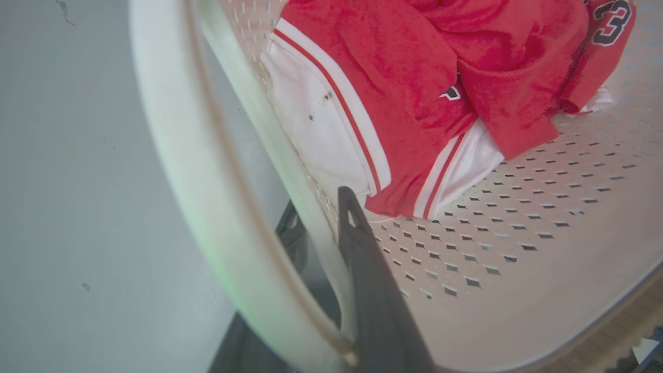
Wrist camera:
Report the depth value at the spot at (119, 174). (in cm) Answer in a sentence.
From the viewpoint of this photo, the spot at (119, 174) is 21.0 cm away.
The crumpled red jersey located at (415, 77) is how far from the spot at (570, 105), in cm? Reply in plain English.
Straight-line distance, the spot at (570, 105) to the crumpled red jersey located at (415, 77): 13.8 cm.
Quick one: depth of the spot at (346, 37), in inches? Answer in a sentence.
The distance from the camera to the spot at (346, 37) is 7.3 in.
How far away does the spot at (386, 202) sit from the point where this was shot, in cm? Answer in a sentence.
In camera coordinates, the spot at (386, 202) has a depth of 23.0 cm.
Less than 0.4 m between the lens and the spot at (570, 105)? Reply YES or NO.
YES
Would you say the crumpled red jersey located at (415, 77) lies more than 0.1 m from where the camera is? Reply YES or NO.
YES
